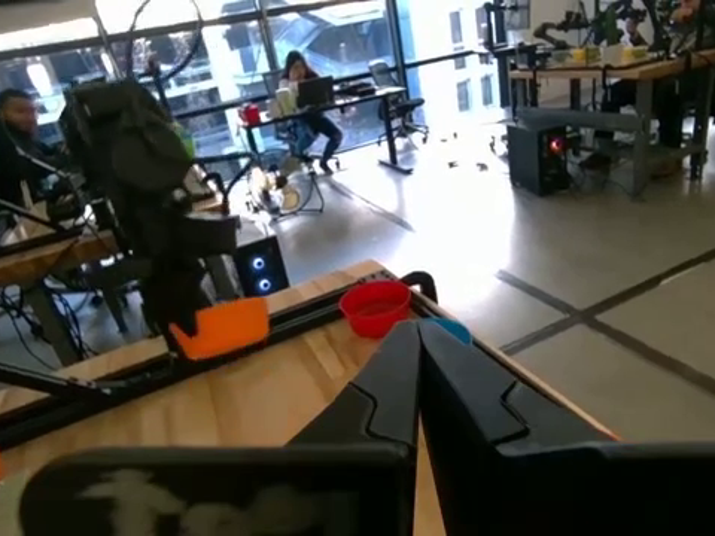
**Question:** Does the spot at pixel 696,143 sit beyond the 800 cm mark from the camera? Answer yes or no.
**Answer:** No.

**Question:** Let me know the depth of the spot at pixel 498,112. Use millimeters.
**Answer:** Close to 5253 mm.

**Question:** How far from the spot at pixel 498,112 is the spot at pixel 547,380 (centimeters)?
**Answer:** Best guess: 411.2 cm.

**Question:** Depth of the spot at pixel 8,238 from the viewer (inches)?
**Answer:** It's 66.9 in away.

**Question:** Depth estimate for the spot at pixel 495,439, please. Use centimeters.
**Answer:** It's roughly 6.0 cm from the lens.

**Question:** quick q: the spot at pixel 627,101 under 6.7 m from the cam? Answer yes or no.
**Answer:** Yes.

